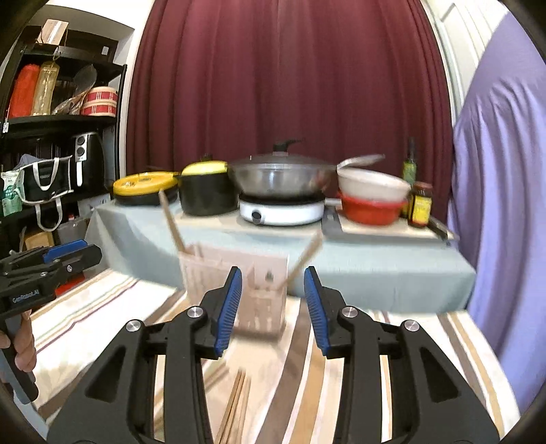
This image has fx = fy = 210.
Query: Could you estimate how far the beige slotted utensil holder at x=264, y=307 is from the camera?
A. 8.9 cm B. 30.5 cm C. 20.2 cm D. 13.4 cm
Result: B
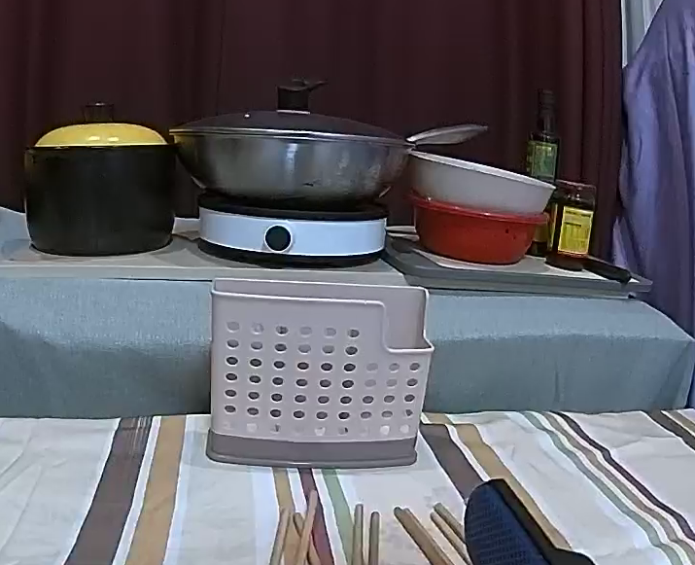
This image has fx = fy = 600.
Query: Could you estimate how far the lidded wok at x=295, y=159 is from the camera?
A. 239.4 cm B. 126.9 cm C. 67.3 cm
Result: C
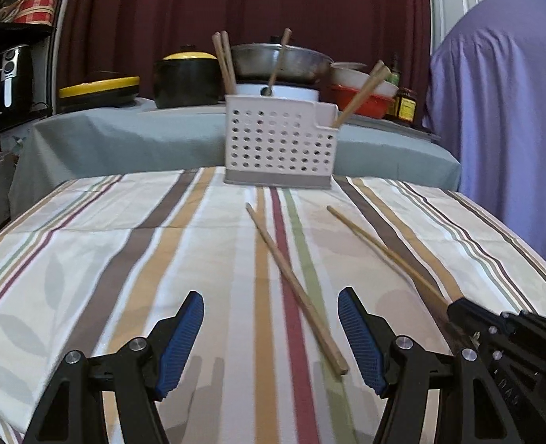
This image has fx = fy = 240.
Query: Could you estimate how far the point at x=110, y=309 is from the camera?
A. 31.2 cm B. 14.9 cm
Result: B
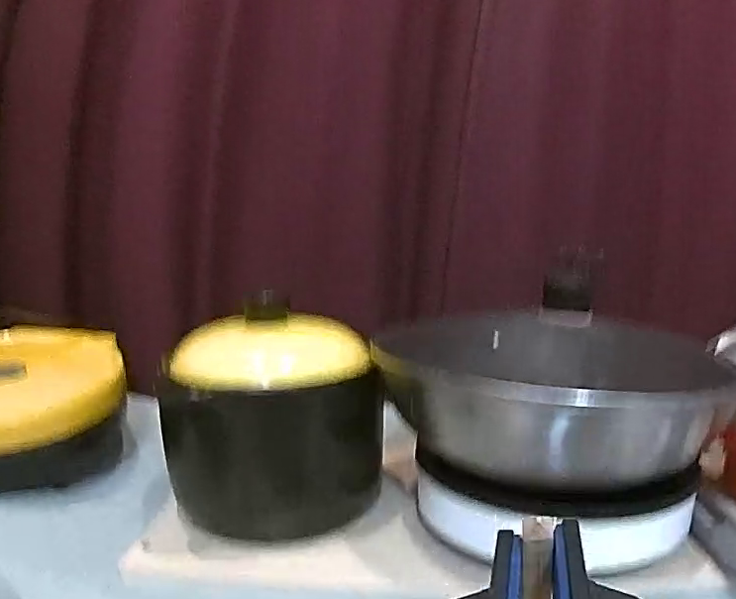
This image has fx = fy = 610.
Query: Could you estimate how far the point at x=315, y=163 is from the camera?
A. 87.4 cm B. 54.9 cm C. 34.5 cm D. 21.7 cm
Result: A
